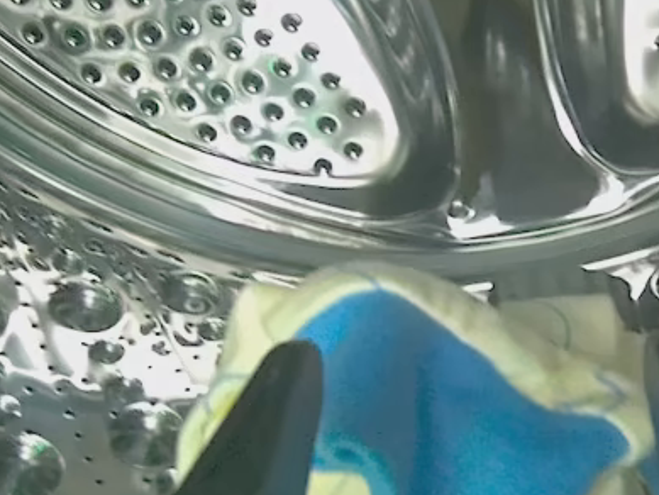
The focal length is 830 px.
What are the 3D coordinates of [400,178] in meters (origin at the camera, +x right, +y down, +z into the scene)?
(0.031, -0.029, 0.347)

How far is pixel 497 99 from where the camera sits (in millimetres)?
318

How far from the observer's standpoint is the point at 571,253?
333mm

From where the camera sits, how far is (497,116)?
1.055 ft

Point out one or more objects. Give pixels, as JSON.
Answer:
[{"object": "cream-and-blue garment", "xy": [470, 465]}]

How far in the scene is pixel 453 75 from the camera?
31.7 cm

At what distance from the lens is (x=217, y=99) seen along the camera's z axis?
33.8 cm

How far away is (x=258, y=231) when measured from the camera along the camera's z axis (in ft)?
1.18

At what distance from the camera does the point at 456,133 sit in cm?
33.1

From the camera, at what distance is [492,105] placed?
320mm
